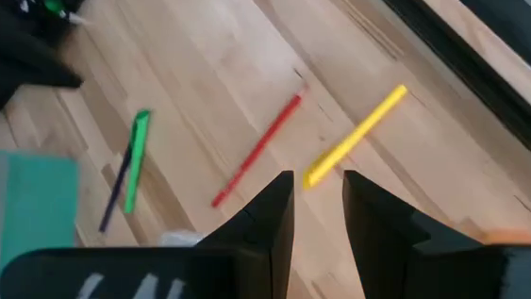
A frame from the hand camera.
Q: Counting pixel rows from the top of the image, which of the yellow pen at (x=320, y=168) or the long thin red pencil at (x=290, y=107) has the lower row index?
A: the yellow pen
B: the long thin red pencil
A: B
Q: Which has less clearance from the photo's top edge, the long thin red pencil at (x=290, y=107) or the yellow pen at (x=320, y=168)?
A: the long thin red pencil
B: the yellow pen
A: A
